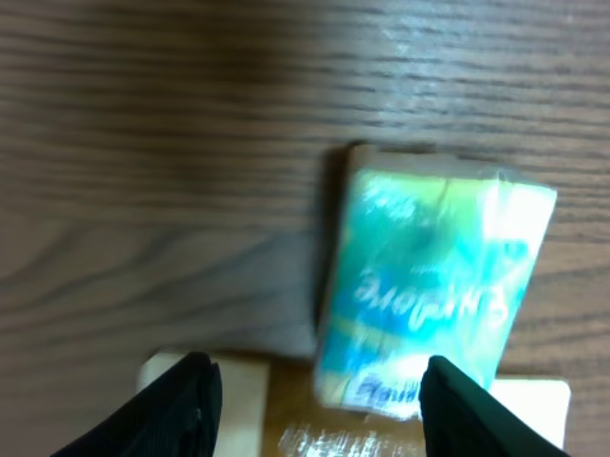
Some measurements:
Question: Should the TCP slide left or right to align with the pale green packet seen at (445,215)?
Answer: right

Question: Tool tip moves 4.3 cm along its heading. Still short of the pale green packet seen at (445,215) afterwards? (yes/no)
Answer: No

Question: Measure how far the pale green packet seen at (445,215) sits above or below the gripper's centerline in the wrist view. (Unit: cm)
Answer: up 2.9

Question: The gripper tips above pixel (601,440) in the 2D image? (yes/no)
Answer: Yes

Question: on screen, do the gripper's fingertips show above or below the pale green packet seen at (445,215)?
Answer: Below

